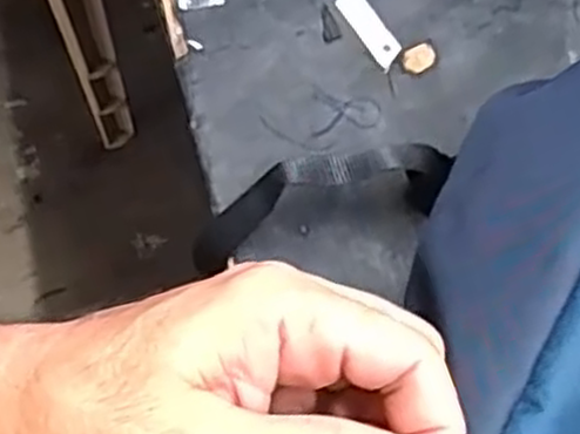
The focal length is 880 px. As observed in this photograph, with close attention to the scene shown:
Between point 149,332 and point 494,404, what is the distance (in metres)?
0.109

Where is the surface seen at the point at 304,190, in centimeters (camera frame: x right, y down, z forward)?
(0.8, -1.3, 45.2)

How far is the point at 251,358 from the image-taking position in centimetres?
24.3

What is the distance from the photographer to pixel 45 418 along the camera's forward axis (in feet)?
0.800

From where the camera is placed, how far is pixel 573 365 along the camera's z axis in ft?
0.887

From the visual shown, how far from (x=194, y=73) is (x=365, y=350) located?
1.009 feet

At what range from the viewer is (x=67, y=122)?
4.915ft

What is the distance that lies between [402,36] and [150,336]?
1.151ft

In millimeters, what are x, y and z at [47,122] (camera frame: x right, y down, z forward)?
(-409, -157, 1502)

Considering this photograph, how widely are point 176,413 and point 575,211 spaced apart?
16.0 centimetres

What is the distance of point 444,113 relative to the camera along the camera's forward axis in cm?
51.5

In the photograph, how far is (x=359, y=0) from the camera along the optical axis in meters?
0.559

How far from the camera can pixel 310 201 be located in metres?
0.456

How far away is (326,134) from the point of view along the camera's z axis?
50.3 cm

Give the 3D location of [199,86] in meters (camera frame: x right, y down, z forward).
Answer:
(-0.053, -0.075, 0.514)

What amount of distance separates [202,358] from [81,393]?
0.035 metres

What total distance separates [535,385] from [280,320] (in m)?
0.087

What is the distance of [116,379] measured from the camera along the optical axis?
0.240 metres
